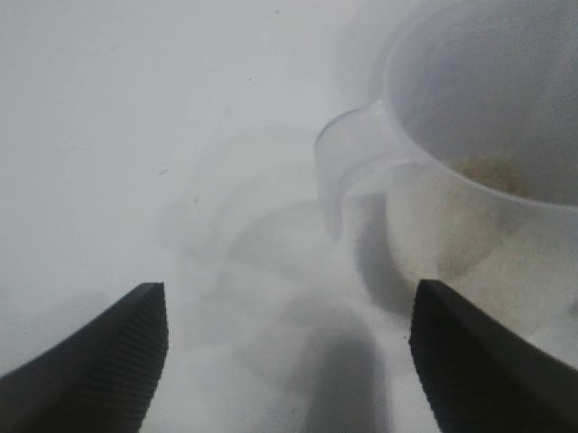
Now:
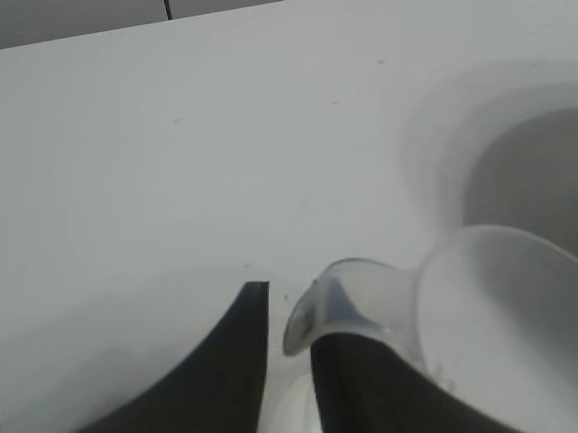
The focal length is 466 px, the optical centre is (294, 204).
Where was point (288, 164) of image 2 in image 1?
[215, 72]
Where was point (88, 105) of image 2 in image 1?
[24, 34]
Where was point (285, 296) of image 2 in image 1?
[193, 197]
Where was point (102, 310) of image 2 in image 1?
[13, 220]
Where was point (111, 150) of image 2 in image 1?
[41, 73]
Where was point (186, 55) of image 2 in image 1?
out of view
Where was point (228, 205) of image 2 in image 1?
[148, 115]
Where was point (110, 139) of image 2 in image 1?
[41, 63]
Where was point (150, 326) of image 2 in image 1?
[56, 231]
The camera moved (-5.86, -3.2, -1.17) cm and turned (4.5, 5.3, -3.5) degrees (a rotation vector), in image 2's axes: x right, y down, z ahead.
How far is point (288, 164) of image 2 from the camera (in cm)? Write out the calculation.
Same point in image 1: (215, 72)
Lens distortion: small
Without the rotation = (215, 72) rotated by (-4.5, -5.3, 3.5) degrees = (179, 103)
Disparity in x = 179 - 288 = -109 px
Pixels from centre = 179 - 294 = -115 px
Depth = (focal length * move right - pixels from centre * move ahead) / disparity = (466 * (-5.86) - (-115) * (-1.17)) / (-109) = (-2730.76 - 134.55) / (-109) = -2865.31 / (-109) = 26.3 cm
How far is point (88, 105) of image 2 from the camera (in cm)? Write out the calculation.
Same point in image 1: (24, 34)
Lens distortion: small
Without the rotation = (24, 34) rotated by (-4.5, -5.3, 3.5) degrees = (-18, 48)
Disparity in x = -18 - 88 = -106 px
Pixels from centre = -18 - 294 = -312 px
Depth = (focal length * move right - pixels from centre * move ahead) / disparity = (466 * (-5.86) - (-312) * (-1.17)) / (-106) = (-2730.76 - 365.04) / (-106) = -3095.8 / (-106) = 29.2 cm
